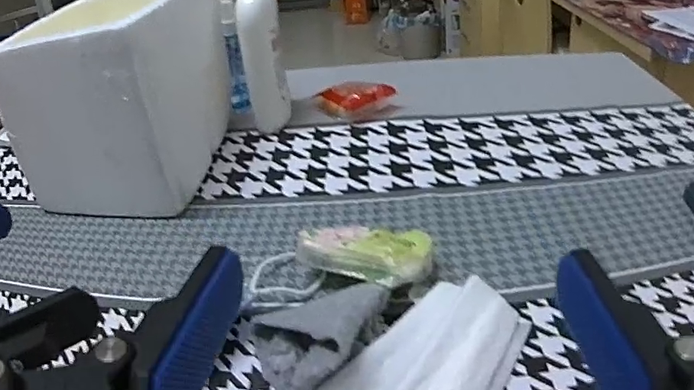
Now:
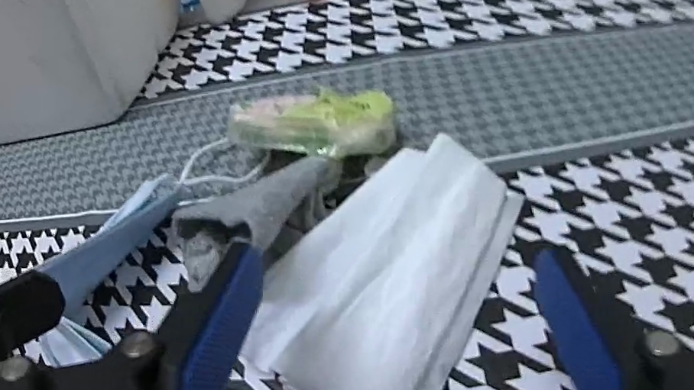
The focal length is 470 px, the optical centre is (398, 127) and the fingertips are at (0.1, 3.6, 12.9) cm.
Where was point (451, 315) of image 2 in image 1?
out of view
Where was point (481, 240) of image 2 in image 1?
[498, 356]
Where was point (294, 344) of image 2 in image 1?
out of view
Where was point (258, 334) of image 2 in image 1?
out of view
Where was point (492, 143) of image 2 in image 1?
[508, 277]
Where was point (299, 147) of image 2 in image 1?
[360, 275]
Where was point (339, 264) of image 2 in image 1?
[394, 369]
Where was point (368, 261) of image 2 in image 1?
[420, 370]
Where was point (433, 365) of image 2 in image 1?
out of view
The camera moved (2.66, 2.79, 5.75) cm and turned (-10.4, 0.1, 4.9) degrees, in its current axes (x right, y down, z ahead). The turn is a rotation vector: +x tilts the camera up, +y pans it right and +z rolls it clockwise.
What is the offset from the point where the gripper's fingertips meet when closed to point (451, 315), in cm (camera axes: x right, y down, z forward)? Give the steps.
Same point in image 1: out of view, so can't triangulate
Estimated depth ≈ 14.9 cm
Right of the camera ≈ 1.8 cm
Down from the camera ≈ 6.4 cm
From the fingertips = (right, down, depth) - fingertips = (1.8, 6.4, 14.9) - (0.1, 3.6, 12.9) = (1.7, 2.8, 2.0) cm
Is that point where the fingertips would close? no
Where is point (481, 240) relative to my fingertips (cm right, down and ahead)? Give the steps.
Same point in image 1: (498, 356)
Lens distortion: too large to triangulate
Estimated depth ≈ 17.0 cm
Right of the camera = (x - centre x) * depth / focal length = (481 - 398) * 17.0 / 470 = 3.0 cm
Down from the camera = (y - centre y) * depth / focal length = (240 - 127) * 17.0 / 470 = 4.1 cm
From the fingertips = (right, down, depth) - fingertips = (3.0, 4.1, 17.0) - (0.1, 3.6, 12.9) = (2.9, 0.5, 4.1) cm
Is that point where the fingertips would close? no
